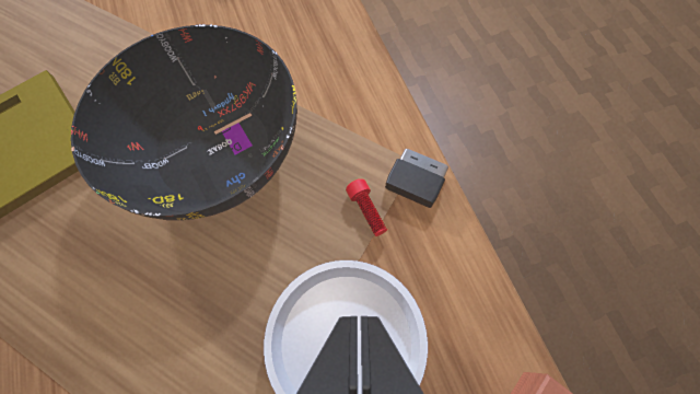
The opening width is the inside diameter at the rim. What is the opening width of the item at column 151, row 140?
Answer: Roughly 139 millimeters
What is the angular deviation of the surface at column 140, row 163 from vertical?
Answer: Roughly 44 degrees
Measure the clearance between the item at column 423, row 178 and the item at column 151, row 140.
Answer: Roughly 70 millimeters
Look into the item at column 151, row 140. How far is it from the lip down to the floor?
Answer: Roughly 49 millimeters
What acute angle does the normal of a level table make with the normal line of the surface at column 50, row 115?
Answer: Roughly 0 degrees
